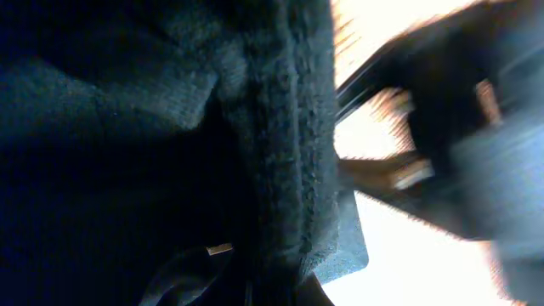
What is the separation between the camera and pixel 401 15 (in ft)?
0.63

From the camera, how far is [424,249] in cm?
23.3

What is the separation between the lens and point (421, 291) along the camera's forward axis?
241mm

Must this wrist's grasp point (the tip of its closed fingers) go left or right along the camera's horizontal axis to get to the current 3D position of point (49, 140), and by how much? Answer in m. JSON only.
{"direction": "left", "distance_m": 0.085}

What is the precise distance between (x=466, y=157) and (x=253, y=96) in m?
0.07

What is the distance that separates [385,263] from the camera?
0.737 feet

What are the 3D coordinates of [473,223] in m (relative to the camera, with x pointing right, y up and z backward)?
(0.064, -0.023, -0.088)

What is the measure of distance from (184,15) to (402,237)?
22.4 cm

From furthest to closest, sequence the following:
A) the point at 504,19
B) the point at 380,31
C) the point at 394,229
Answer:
the point at 394,229, the point at 380,31, the point at 504,19

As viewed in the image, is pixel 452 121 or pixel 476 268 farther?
pixel 476 268

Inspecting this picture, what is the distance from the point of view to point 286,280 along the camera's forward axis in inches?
2.52

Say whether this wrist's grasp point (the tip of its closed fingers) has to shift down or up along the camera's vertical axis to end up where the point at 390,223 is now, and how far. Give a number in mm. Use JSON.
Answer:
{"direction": "down", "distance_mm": 22}

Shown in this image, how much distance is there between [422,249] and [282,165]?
21.0cm

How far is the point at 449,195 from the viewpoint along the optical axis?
8.9 centimetres

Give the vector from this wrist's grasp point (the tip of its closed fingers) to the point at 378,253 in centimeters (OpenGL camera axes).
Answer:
(8.5, -4.6, -12.5)

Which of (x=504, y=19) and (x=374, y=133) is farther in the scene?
(x=374, y=133)

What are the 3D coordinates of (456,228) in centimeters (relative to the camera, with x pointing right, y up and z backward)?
(6.1, -2.5, -9.1)

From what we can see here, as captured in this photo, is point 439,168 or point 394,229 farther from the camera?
point 394,229

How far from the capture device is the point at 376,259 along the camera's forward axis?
22.1 cm

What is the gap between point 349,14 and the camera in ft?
0.60

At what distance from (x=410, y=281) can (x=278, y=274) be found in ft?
0.72

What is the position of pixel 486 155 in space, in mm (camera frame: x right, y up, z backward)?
(62, -1, -79)

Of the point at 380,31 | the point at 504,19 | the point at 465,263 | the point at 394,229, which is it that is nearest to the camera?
the point at 504,19

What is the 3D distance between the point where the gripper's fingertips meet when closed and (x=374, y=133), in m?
0.14

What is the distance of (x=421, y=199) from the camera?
0.10 meters

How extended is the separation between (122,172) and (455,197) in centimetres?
12.5

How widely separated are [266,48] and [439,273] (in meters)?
0.26
